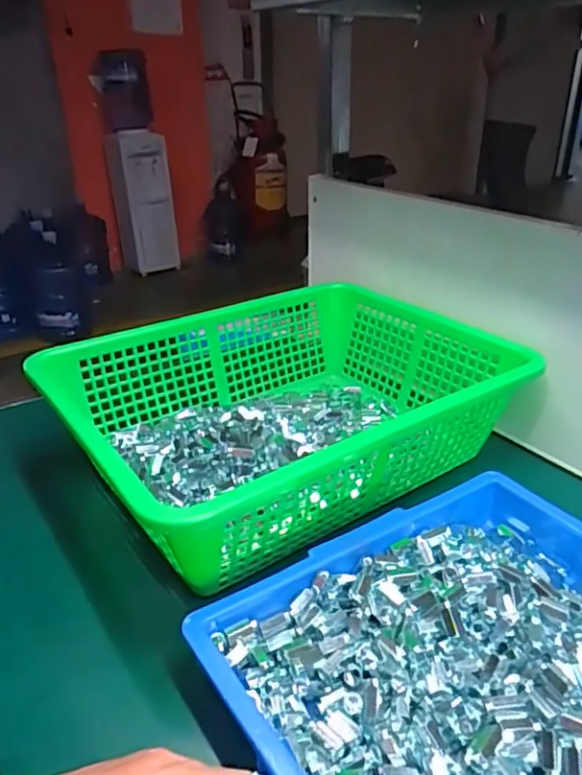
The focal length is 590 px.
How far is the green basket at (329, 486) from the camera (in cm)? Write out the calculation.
Opposite edges: (162, 555), (541, 357)
Real size ≈ 41.2 cm
Size in the image = √((541 − 162)² + (555 − 357)²) = 428 px
Depth = focal length × real size ÷ size in the image = 590 × 41.2 ÷ 428 = 56.8 cm
